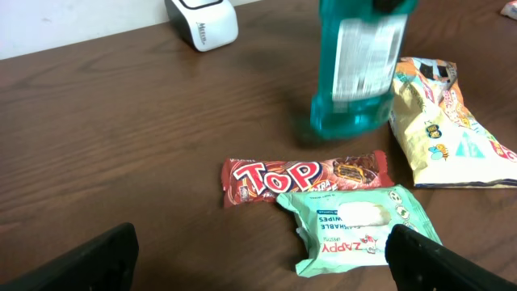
how far to strafe and how far to raise or lower to aim at the teal mouthwash bottle
Measure in millimeters. Number only. Count left and down as positive.
(-75, -69)

how far ahead of the gripper tips is the green wipes pack along its axis
Measure in millimeters. Number only.
92

Please report the distance between the fingertips and the yellow snack bag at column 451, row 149. Measure in millimeters. Number only.
237

Is it the red Top chocolate bar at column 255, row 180 or the white barcode scanner that's closer to the gripper fingers?
red Top chocolate bar

is the green wipes pack on the gripper's right side
Answer yes or no.
yes

How much approach distance remains between the fingertips and the teal mouthwash bottle? Measure in millimeters. Number only.
135

